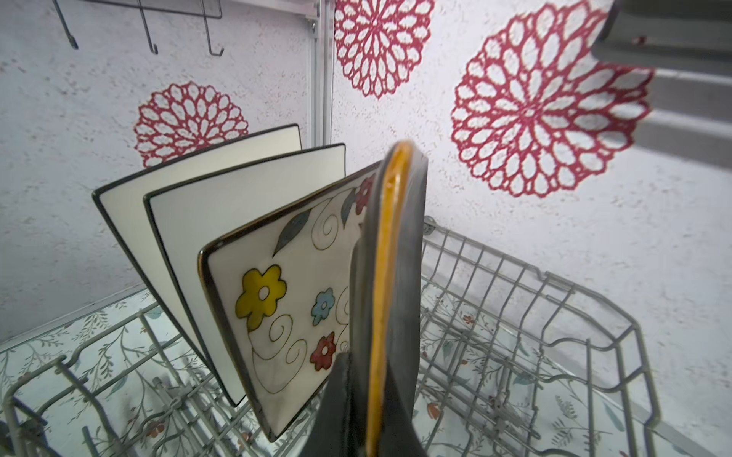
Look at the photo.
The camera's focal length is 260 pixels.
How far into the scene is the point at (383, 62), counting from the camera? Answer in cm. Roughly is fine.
about 44 cm
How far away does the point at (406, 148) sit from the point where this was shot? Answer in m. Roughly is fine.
about 0.09 m
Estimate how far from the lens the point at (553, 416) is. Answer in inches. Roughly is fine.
about 12 in
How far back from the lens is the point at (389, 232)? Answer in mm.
about 77 mm
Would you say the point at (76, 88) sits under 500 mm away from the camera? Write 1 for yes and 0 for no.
1
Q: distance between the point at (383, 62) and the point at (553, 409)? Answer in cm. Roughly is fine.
about 52 cm
